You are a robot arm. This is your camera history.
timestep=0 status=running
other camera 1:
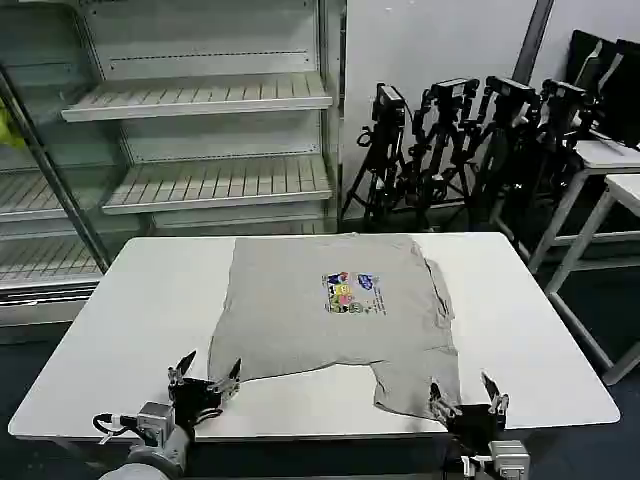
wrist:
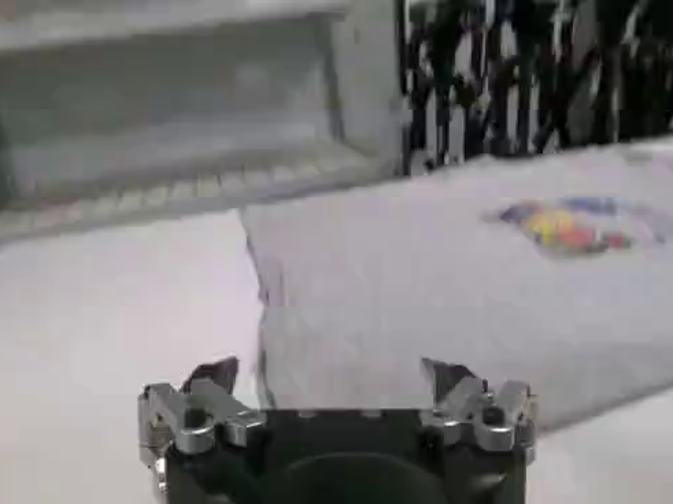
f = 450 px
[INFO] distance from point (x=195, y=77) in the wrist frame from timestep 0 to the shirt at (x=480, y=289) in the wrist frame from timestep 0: 109.1cm
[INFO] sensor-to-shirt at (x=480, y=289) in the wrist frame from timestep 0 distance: 37.9cm
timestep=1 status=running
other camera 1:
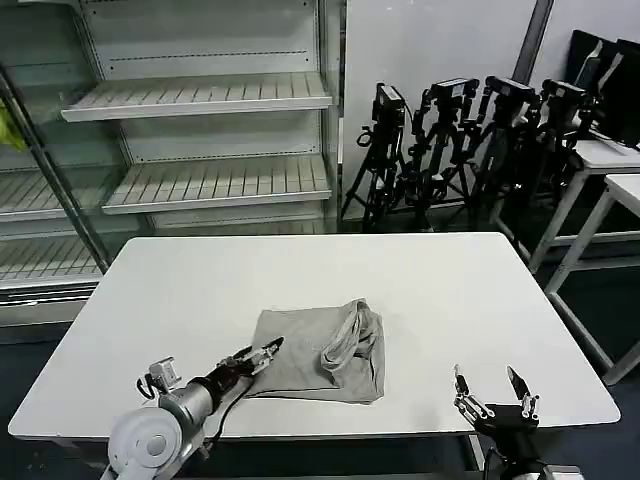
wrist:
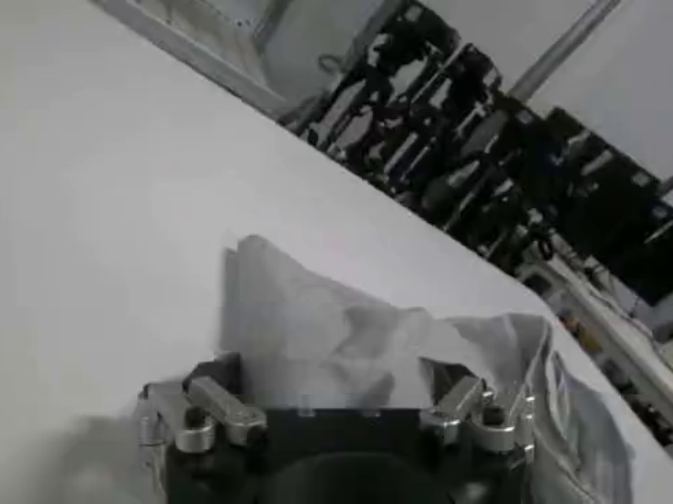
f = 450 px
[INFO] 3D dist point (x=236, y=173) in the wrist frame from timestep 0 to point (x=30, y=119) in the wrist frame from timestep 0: 57.2cm
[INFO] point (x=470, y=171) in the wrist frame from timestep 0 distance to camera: 67.6cm
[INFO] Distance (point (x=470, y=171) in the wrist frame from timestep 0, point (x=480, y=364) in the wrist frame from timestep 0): 43.8cm
